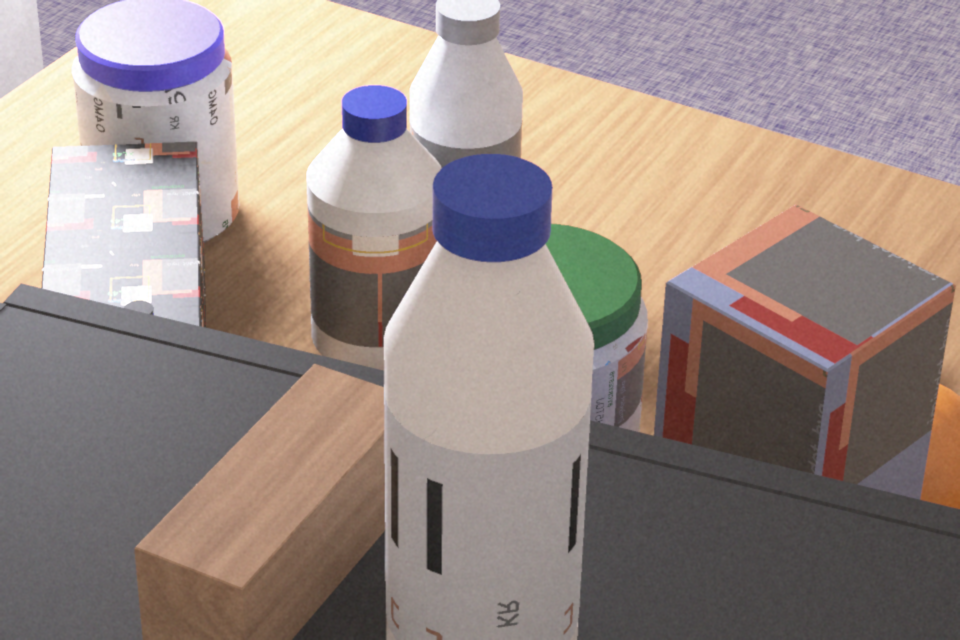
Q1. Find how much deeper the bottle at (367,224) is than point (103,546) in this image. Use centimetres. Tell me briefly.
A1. 35.9 centimeters.

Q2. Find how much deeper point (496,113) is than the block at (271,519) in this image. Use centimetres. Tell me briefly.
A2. 44.4 centimeters.

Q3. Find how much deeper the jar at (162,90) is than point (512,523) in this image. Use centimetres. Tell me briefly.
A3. 52.7 centimeters.

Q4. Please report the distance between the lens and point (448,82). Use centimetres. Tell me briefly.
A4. 110.1 centimeters from the camera.

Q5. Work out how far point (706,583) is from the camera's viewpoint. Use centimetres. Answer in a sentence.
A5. It's 70.1 centimeters away.

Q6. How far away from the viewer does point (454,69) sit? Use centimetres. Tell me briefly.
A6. Roughly 109.9 centimeters.

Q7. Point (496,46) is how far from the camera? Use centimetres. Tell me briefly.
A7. Around 110.5 centimeters.

